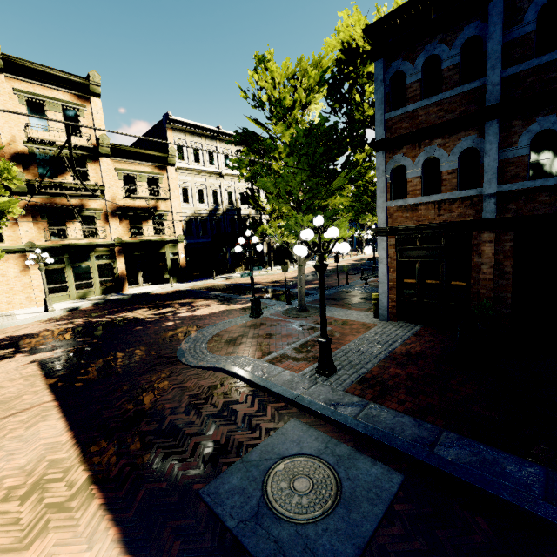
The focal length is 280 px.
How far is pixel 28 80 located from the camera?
1723 cm

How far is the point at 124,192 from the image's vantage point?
68.7 ft

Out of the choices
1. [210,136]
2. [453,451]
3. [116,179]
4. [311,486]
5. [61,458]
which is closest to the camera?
[311,486]

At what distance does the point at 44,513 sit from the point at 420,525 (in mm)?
4806

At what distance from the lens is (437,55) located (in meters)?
8.06

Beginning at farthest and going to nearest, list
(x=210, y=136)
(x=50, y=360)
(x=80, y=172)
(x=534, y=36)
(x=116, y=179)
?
(x=210, y=136) → (x=116, y=179) → (x=80, y=172) → (x=50, y=360) → (x=534, y=36)

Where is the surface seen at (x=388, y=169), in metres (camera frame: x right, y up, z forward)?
(3.71, 3.68, 9.39)

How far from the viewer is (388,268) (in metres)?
9.92

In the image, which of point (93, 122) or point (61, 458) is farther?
point (93, 122)

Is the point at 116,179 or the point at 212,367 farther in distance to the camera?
the point at 116,179

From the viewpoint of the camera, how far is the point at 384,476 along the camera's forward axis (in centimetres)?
388

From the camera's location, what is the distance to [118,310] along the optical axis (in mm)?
16078

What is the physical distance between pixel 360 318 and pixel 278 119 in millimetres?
8197

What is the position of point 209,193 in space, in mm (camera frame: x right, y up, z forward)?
(-6758, 8288, 27203)

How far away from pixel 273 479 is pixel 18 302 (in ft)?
69.3

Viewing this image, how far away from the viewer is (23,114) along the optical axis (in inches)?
131

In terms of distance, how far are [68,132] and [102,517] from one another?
5.19 metres

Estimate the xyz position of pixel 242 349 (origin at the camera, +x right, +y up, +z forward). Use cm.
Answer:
(-112, -219, 861)

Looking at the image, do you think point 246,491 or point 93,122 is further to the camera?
point 93,122

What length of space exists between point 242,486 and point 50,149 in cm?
2319

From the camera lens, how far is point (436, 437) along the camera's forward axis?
4371 millimetres

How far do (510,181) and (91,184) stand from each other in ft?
75.5

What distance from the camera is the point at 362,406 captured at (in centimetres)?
527
